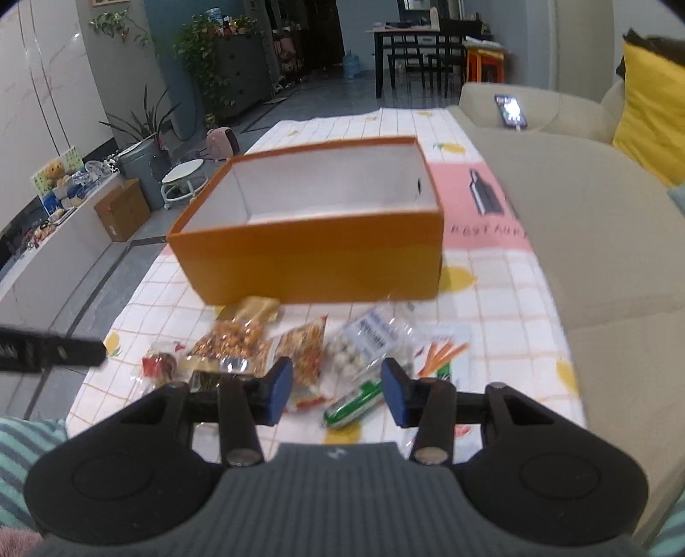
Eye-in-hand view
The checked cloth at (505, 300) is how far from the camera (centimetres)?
Estimated at 33.2 centimetres.

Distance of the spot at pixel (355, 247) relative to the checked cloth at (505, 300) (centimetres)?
Around 18.4 centimetres, point to point.

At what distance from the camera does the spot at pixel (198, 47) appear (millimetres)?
About 2079 millimetres from the camera.

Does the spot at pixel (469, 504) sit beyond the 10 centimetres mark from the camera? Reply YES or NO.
NO

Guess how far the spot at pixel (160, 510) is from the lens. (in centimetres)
3.8 centimetres or so.

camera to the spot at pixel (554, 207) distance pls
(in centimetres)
Approximately 45.1 centimetres.

